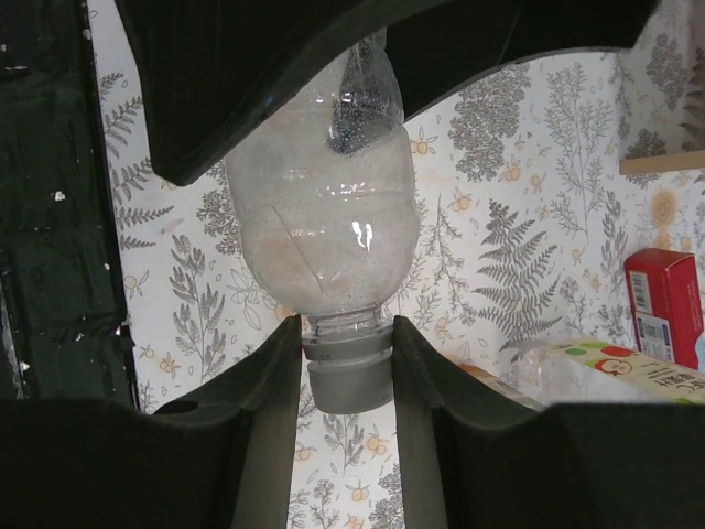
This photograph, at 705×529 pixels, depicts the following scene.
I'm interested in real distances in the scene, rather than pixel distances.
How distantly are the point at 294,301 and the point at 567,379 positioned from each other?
0.302 m

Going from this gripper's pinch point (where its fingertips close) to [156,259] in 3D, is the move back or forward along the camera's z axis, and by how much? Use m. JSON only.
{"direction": "forward", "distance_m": 0.147}

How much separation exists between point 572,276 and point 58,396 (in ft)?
1.453

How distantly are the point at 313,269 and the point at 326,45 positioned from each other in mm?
65

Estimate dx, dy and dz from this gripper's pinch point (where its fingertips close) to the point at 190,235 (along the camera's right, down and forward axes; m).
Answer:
(-0.112, -0.043, 0.152)

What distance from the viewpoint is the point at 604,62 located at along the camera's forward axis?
1.335ft

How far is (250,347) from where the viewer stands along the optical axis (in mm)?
326

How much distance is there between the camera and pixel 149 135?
0.378ft

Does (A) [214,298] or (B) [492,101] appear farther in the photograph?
(B) [492,101]

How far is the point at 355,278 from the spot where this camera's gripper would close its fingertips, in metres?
0.023

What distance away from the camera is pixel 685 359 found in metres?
0.426

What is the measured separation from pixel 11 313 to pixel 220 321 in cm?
12.9

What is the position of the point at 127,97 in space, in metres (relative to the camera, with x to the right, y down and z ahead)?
(-0.146, -0.111, 0.278)

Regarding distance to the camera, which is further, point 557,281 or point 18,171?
point 557,281

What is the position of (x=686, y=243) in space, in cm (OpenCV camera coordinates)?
(37.3, -2.9, 47.8)

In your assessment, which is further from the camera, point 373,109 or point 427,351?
point 373,109

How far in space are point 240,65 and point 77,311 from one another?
10.29 inches

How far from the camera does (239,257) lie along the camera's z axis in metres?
0.315

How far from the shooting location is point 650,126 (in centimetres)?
43.7

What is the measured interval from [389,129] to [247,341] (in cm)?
22.9

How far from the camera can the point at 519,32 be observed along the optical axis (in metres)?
0.150

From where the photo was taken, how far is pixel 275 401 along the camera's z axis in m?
0.075

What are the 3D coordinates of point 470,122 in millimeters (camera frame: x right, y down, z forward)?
(100, -124, 366)

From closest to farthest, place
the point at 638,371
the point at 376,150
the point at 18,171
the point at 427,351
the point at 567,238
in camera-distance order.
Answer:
the point at 427,351, the point at 376,150, the point at 18,171, the point at 638,371, the point at 567,238

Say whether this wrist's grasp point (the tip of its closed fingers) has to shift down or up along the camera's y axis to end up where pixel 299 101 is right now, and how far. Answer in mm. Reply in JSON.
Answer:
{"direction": "up", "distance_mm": 68}

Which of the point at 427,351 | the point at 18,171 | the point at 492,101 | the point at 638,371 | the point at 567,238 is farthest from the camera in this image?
the point at 567,238

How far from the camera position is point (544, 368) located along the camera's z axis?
0.381m
